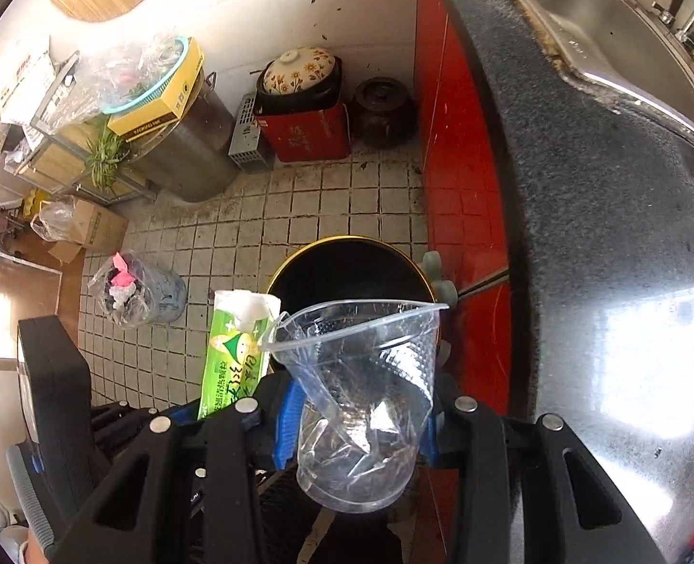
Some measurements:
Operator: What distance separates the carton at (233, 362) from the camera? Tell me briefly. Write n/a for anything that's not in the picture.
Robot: Along the camera's viewing axis, the carton at (233, 362) is 7.9 inches out.
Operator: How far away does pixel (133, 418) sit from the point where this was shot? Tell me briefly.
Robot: Pixel (133, 418) sits 6.0 inches from the camera.
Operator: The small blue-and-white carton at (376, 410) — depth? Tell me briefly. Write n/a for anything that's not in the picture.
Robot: n/a
